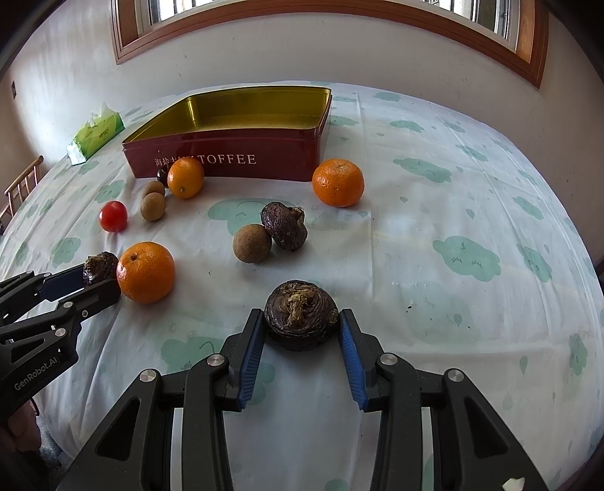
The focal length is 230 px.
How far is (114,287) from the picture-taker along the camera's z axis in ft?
0.407

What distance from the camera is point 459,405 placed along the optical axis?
4.7cm

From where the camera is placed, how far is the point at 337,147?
24.5 cm

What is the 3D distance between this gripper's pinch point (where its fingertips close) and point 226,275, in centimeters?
5.8

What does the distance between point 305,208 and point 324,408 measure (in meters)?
0.142

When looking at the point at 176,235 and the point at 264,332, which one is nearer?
the point at 264,332

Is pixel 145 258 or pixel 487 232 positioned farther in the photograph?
pixel 487 232

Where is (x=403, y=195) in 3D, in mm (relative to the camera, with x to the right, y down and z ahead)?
(95, -57, 195)

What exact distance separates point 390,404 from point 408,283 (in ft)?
0.336

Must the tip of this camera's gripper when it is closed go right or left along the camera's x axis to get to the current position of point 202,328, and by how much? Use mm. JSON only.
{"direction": "left", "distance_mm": 60}

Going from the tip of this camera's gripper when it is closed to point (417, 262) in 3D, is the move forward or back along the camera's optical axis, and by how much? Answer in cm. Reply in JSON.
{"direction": "forward", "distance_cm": 2.2}

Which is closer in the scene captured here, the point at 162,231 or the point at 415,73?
the point at 162,231

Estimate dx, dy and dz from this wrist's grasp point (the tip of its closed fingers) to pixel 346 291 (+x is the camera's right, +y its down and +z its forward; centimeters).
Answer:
(2.7, -1.6, 1.0)

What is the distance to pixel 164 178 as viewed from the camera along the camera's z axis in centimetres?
18.8

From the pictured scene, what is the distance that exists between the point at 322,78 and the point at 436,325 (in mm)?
696

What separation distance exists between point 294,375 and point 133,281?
0.106 meters

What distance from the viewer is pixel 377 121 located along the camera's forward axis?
0.307 metres

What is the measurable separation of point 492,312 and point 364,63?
677 mm

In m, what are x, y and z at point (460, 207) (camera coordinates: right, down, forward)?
(0.161, -0.049, 0.189)

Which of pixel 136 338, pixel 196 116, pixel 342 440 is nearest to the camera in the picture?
pixel 342 440

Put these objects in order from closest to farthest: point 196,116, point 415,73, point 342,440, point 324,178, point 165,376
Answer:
point 165,376 → point 342,440 → point 324,178 → point 196,116 → point 415,73

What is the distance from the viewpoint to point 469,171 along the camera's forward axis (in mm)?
235

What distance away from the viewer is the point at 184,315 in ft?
0.424

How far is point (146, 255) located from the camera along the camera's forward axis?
119 millimetres

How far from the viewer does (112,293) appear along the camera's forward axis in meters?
0.122

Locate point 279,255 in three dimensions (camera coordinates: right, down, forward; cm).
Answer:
(-1.4, -0.1, 15.5)
